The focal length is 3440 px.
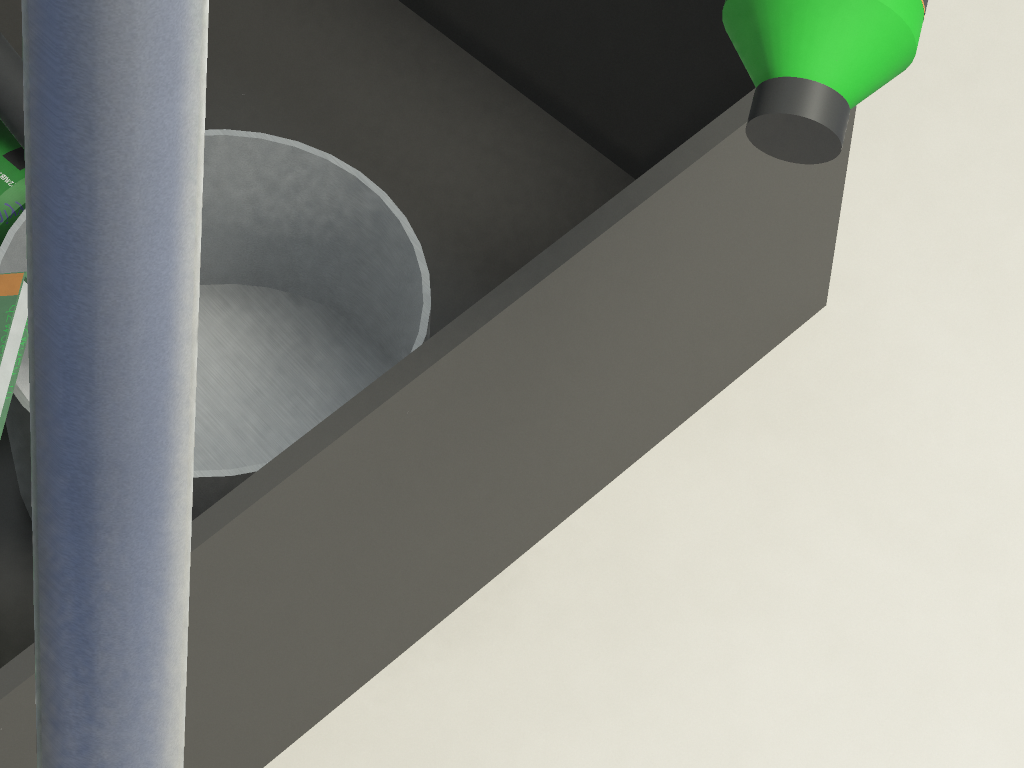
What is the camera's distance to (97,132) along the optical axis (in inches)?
29.15

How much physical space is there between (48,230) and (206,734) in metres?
0.507

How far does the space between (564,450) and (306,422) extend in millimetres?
118

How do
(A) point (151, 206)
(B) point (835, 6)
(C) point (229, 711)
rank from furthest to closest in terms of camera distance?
(C) point (229, 711) > (B) point (835, 6) > (A) point (151, 206)

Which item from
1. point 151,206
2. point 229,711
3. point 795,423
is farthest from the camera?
point 795,423

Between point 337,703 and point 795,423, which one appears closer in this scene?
point 337,703

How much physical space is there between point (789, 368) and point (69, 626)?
1.977 ft

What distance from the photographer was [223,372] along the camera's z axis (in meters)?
1.406

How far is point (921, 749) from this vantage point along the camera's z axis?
4.318ft

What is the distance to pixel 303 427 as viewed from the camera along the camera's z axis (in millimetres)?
1390

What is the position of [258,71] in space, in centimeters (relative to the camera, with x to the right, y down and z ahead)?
(-11.2, -13.8, 151.5)

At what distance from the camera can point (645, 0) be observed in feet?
4.578

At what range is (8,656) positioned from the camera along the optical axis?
1329 millimetres

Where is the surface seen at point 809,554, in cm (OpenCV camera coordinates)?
(11.8, 6.8, 136.9)

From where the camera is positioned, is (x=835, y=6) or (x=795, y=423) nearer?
(x=835, y=6)

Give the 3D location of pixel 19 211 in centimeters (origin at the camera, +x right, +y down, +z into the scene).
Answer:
(-19.6, -6.9, 136.7)

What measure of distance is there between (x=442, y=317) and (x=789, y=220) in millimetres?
160

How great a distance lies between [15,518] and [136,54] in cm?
66.6

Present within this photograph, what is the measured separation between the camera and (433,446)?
1248 millimetres

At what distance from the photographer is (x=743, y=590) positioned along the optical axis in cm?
135.8

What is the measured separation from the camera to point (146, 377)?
802 millimetres

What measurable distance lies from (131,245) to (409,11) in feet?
2.575

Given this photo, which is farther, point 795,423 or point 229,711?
point 795,423
